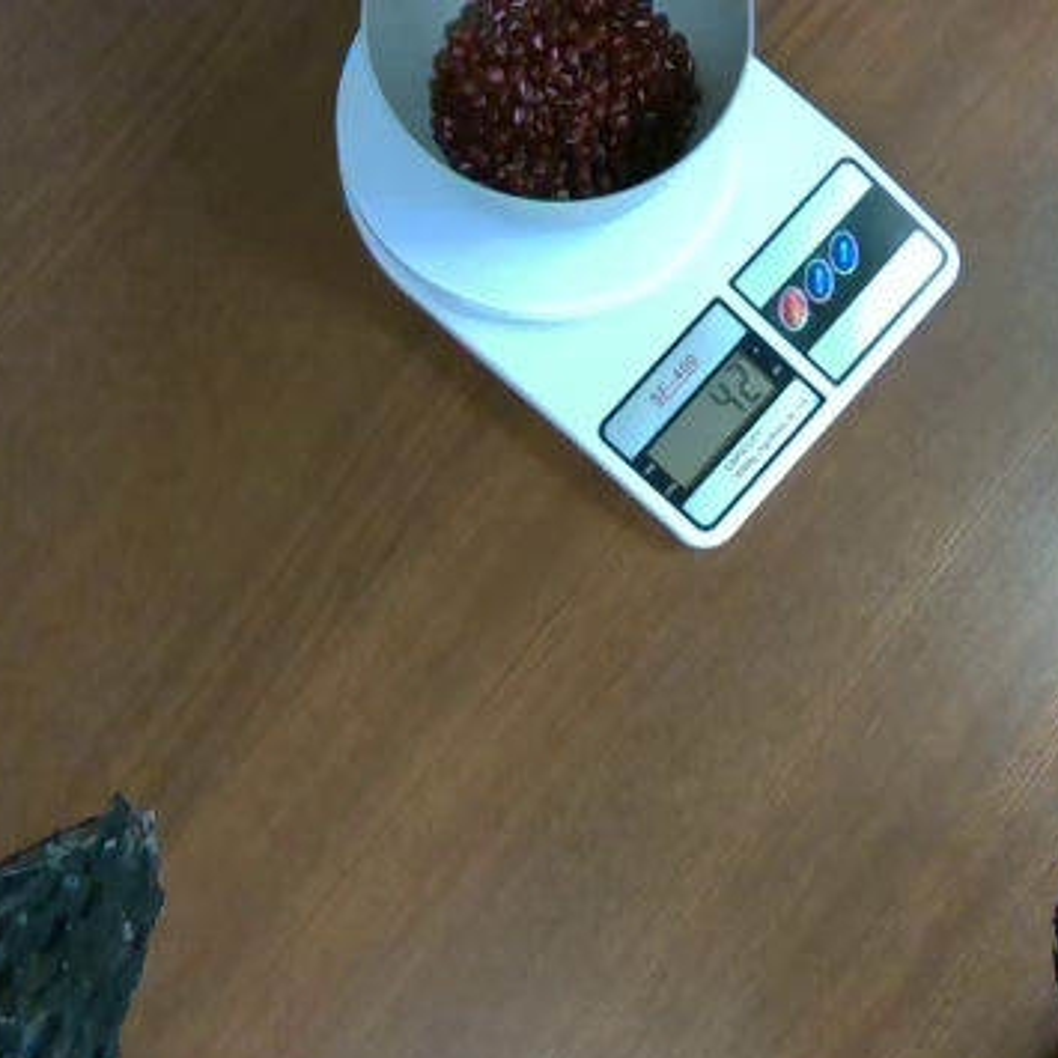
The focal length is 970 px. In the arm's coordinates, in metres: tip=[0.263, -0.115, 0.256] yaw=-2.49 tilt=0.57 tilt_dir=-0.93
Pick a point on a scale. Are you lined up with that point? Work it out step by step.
Scale: at (686, 326)
Spot straight below the gripper: (618, 709)
Gap right in the picture ≈ 0.023 m
Gap up in the picture ≈ 0.139 m
Picture right, in the arm's axes = (cos(yaw), sin(yaw)) = (cos(-2.49), sin(-2.49)) = (-0.795, -0.606)
Picture up, in the arm's axes = (-sin(yaw), cos(yaw)) = (0.606, -0.795)
Move = gap right × picture right + gap up × picture up = 0.023 × (-0.795, -0.606) + 0.139 × (0.606, -0.795) = (0.066, -0.124) m
Goal = tip + move = (0.263, -0.115) + (0.066, -0.124) = (0.329, -0.239) m
Length of the move = √(0.066² + (-0.124)²) = 0.140 m
Lined up (within 0.02 m)? 0.140 ≥ 0.02, so no
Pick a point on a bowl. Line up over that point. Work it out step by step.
Bowl: at (719, 78)
Spot straight below the gripper: (618, 709)
Gap right in the picture ≈ 0.031 m
Gap up in the picture ≈ 0.209 m
Picture right, in the arm's axes = (cos(yaw), sin(yaw)) = (cos(-2.49), sin(-2.49)) = (-0.795, -0.606)
Picture up, in the arm's axes = (-sin(yaw), cos(yaw)) = (0.606, -0.795)
Move = gap right × picture right + gap up × picture up = 0.031 × (-0.795, -0.606) + 0.209 × (0.606, -0.795) = (0.102, -0.185) m
Goal = tip + move = (0.263, -0.115) + (0.102, -0.185) = (0.365, -0.300) m
Length of the move = √(0.102² + (-0.185)²) = 0.211 m
Already lined up (within 0.02 m)? 0.211 ≥ 0.02, so no
